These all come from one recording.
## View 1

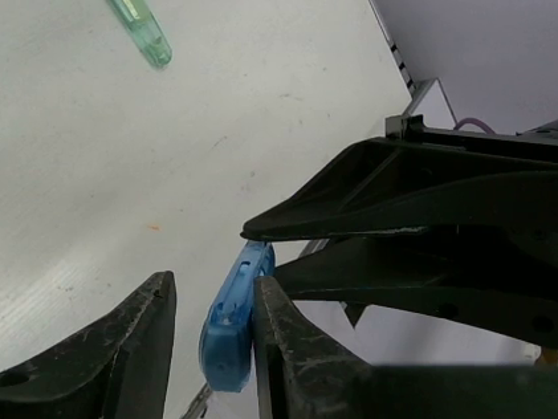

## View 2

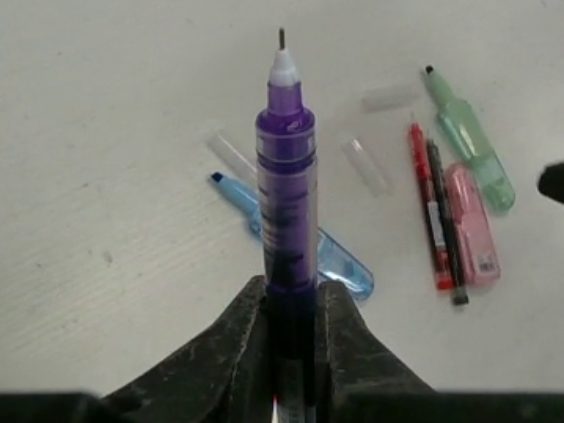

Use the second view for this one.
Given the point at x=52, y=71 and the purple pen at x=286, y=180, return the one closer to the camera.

The purple pen at x=286, y=180 is nearer the lens.

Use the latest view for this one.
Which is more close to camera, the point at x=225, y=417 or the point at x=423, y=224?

That would be the point at x=225, y=417.

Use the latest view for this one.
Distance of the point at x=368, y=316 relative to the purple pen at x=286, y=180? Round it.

Best guess: 29cm.

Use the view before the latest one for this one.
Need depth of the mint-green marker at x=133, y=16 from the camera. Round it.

43cm, roughly.

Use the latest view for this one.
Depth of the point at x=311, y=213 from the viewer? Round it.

That's 10cm.

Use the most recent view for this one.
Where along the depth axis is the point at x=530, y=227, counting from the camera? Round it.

Close to 44cm.

